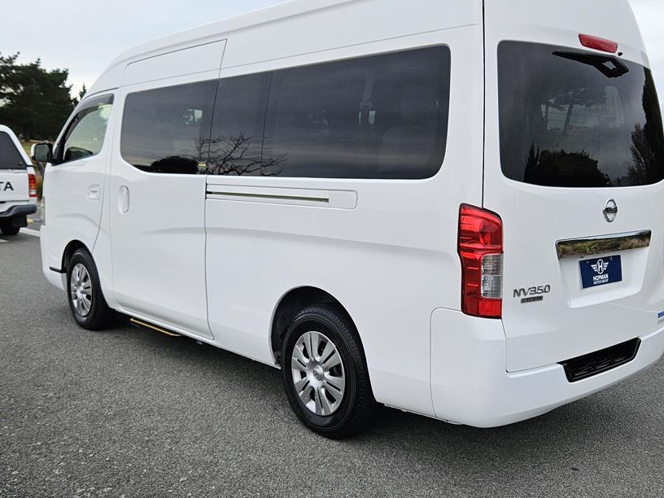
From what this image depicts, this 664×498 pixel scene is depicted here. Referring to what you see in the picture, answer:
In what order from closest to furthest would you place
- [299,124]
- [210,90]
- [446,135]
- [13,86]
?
[446,135]
[299,124]
[210,90]
[13,86]

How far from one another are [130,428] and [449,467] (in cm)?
183

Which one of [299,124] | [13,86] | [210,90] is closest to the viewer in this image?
[299,124]

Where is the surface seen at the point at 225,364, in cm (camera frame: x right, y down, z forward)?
(-81, 88, 499)

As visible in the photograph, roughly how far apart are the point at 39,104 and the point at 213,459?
85227mm

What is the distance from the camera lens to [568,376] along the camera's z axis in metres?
3.10

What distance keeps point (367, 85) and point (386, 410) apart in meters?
1.95

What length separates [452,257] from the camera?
285 cm

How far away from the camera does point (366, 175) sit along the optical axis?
323 cm

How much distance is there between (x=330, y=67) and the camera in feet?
11.4

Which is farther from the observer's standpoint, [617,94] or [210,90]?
[210,90]

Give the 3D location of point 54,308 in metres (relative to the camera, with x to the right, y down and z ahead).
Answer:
(-2.77, 0.60, 6.62)

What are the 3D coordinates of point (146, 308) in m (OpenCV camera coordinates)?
(-1.39, 0.45, 4.96)

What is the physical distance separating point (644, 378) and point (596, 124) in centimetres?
235

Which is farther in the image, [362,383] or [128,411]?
[128,411]

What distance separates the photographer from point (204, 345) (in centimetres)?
547

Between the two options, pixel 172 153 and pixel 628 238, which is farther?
pixel 172 153

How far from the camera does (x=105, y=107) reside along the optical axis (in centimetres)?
542

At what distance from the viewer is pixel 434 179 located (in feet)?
9.58

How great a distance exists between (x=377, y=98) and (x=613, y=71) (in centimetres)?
125

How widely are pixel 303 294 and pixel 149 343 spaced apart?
231 centimetres

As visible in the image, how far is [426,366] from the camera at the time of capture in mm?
3003

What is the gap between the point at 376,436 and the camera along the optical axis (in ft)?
12.0
